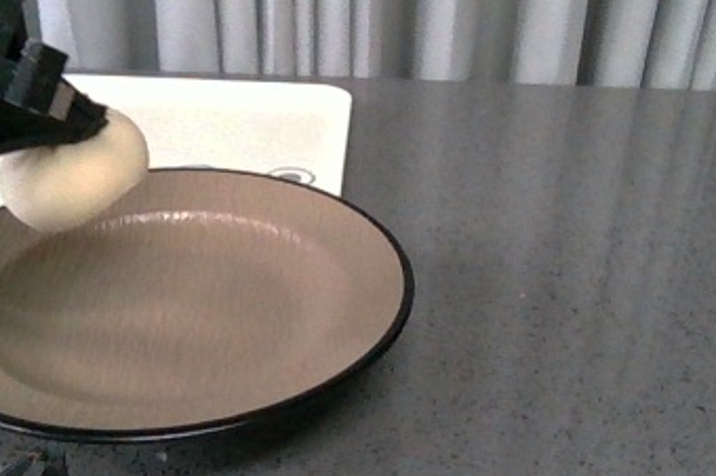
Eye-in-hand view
sideways alignment to the beige plate seen at [224, 295] (cm; positive means right): -5.7
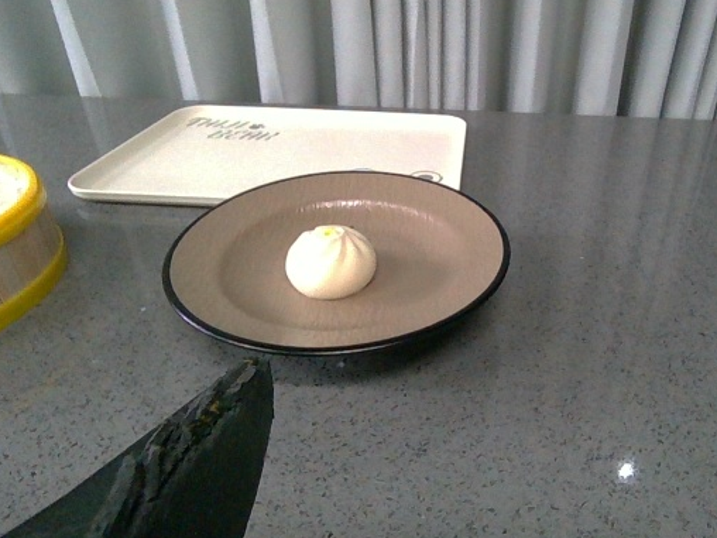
sideways alignment to the yellow-rimmed wooden steamer basket seen at [27, 240] (cm; count right as positive): -28.9
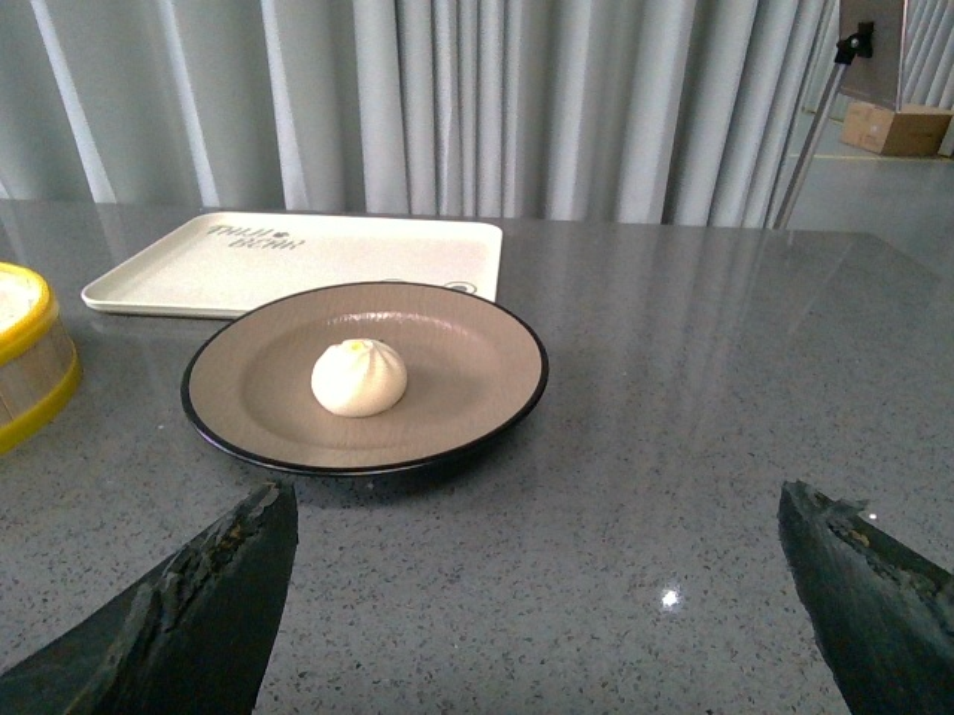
sideways alignment to the yellow-rimmed wooden steamer basket seen at [38, 350] (cm; positive means right): -29.0
